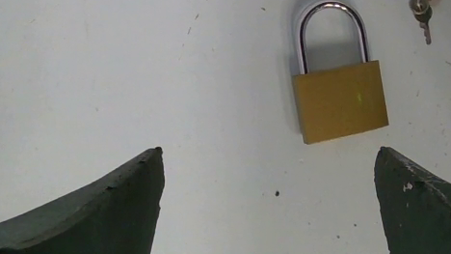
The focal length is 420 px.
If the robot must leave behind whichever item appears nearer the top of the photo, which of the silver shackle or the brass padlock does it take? The brass padlock.
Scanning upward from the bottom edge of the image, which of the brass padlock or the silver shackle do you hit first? The brass padlock.
